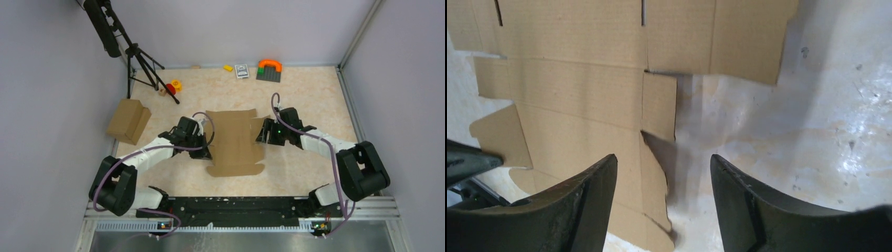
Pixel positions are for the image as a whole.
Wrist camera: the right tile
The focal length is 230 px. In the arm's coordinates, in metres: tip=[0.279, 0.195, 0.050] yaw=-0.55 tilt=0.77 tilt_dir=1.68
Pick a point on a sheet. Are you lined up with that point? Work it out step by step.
Sheet: pixel (578, 99)
Spot straight below the gripper: (687, 143)
Offset right in the image ≈ -0.114 m
Offset up in the image ≈ 0.025 m
Image right, in the arm's axes = (cos(yaw), sin(yaw)) = (cos(-0.55), sin(-0.55)) = (0.853, -0.523)
Image up, in the arm's axes = (-sin(yaw), cos(yaw)) = (0.523, 0.853)
Move = offset right × image right + offset up × image up = -0.114 × (0.853, -0.523) + 0.025 × (0.523, 0.853) = (-0.084, 0.081) m
New position = tip + move = (0.279, 0.195) + (-0.084, 0.081) = (0.195, 0.276) m
Distance to move = √((-0.084)² + 0.081²) = 0.117 m
Lined up (within 0.02 m)? 0.117 ≥ 0.02, so no
